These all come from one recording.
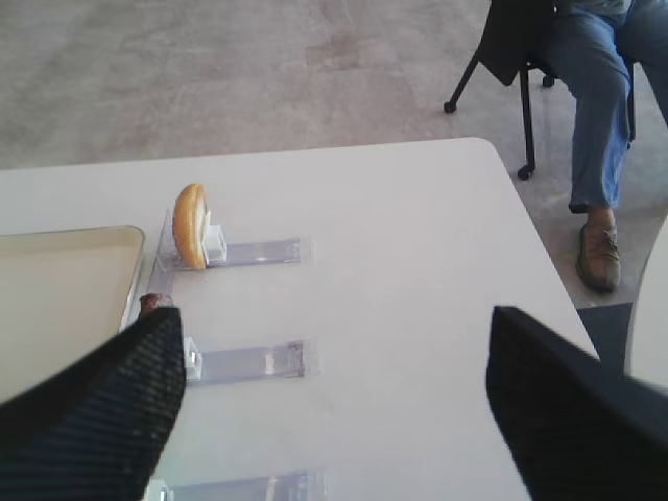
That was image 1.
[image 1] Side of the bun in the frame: left.
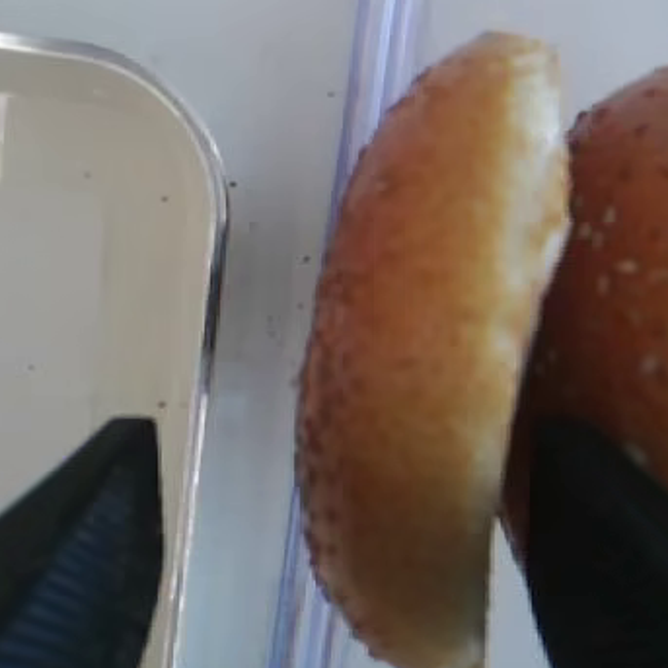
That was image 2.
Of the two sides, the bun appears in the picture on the right.
